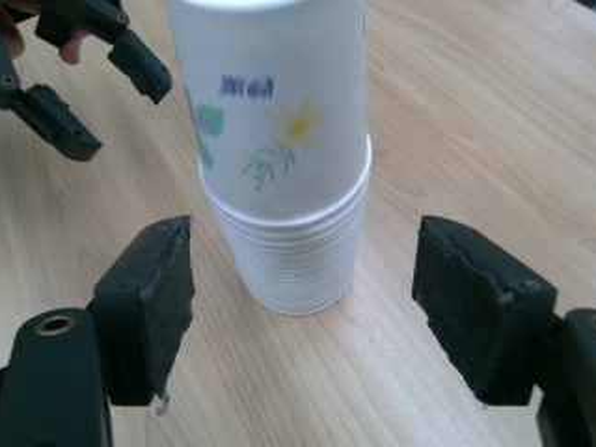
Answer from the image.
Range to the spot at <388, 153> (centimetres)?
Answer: 30.6
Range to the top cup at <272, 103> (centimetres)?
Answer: 11.5
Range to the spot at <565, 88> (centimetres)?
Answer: 32.9
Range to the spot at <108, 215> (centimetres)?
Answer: 29.1
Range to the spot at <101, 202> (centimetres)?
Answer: 29.7
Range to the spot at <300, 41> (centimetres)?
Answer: 10.1
